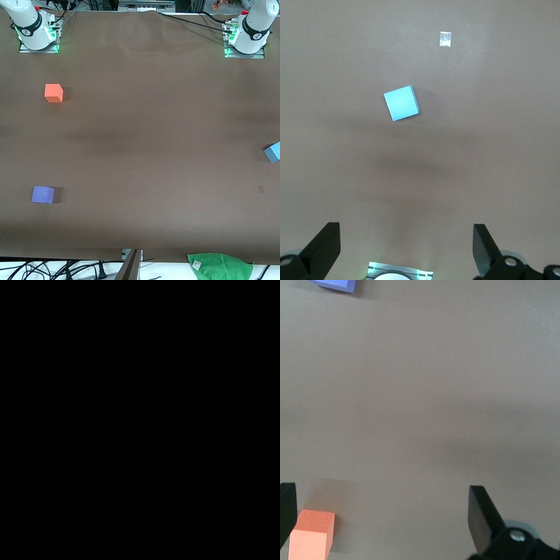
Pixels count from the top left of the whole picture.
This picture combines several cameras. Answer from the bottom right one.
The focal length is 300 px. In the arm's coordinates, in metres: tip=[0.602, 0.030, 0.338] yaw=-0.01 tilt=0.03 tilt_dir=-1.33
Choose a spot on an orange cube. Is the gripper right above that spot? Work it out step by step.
Orange cube: at (311, 536)
Going straight down, the gripper lands at: (395, 390)
Offset right in the picture ≈ -0.140 m
Offset up in the picture ≈ -0.232 m
Picture right, in the arm's axes = (cos(yaw), sin(yaw)) = (cos(-0.01), sin(-0.01)) = (1.000, -0.010)
Picture up, in the arm's axes = (-sin(yaw), cos(yaw)) = (0.010, 1.000)
Move = offset right × picture right + offset up × picture up = -0.140 × (1.000, -0.010) + (-0.232) × (0.010, 1.000) = (-0.142, -0.231) m
New position = tip + move = (0.602, 0.030) + (-0.142, -0.231) = (0.460, -0.201) m
Length of the move = √((-0.142)² + (-0.231)²) = 0.271 m
Lined up (within 0.02 m)? 0.271 ≥ 0.02, so no
